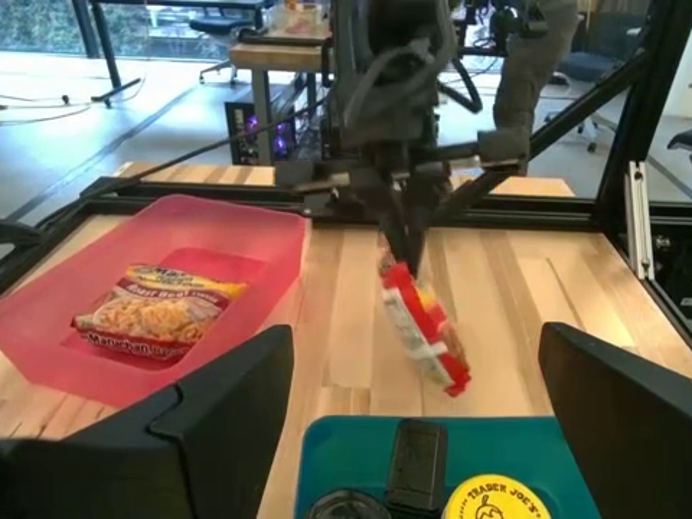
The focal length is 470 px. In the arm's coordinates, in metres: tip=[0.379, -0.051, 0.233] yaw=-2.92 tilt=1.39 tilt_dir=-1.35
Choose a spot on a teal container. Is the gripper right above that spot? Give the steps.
Teal container: at (515, 447)
Where the gripper would land: below the picture
Gap right in the picture ≈ 0.084 m
Gap up in the picture ≈ 0.126 m
Picture right, in the arm's axes = (cos(yaw), sin(yaw)) = (cos(-2.92), sin(-2.92)) = (-0.976, -0.220)
Picture up, in the arm's axes = (-sin(yaw), cos(yaw)) = (0.220, -0.976)
Move = gap right * picture right + gap up * picture up = 0.084 * (-0.976, -0.220) + 0.126 * (0.220, -0.976) = (-0.054, -0.141) m
New position = tip + move = (0.379, -0.051) + (-0.054, -0.141) = (0.325, -0.192) m
Length of the move = sqrt((-0.054)^2 + (-0.141)^2) = 0.151 m
Lined up (within 0.02 m)? 0.151 >= 0.02, so no
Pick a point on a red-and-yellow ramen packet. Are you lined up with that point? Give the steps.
Red-and-yellow ramen packet: at (156, 315)
Where the gripper would land: below the picture
Gap right in the picture ≈ -0.202 m
Gap up in the picture ≈ 0.237 m
Picture right, in the arm's axes = (cos(yaw), sin(yaw)) = (cos(-2.92), sin(-2.92)) = (-0.976, -0.220)
Picture up, in the arm's axes = (-sin(yaw), cos(yaw)) = (0.220, -0.976)
Move = gap right * picture right + gap up * picture up = -0.202 * (-0.976, -0.220) + 0.237 * (0.220, -0.976) = (0.249, -0.187) m
New position = tip + move = (0.379, -0.051) + (0.249, -0.187) = (0.628, -0.238) m
Length of the move = sqrt(0.249^2 + (-0.187)^2) = 0.311 m
Lined up (within 0.02 m)? 0.311 >= 0.02, so no
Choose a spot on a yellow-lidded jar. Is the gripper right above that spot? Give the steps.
Yellow-lidded jar: at (492, 496)
Where the gripper would land: below the picture
Gap right in the picture ≈ 0.044 m
Gap up in the picture ≈ 0.048 m
Picture right, in the arm's axes = (cos(yaw), sin(yaw)) = (cos(-2.92), sin(-2.92)) = (-0.976, -0.220)
Picture up, in the arm's axes = (-sin(yaw), cos(yaw)) = (0.220, -0.976)
Move = gap right * picture right + gap up * picture up = 0.044 * (-0.976, -0.220) + 0.048 * (0.220, -0.976) = (-0.032, -0.057) m
New position = tip + move = (0.379, -0.051) + (-0.032, -0.057) = (0.347, -0.108) m
Length of the move = sqrt((-0.032)^2 + (-0.057)^2) = 0.065 m
Lined up (within 0.02 m)? 0.065 >= 0.02, so no
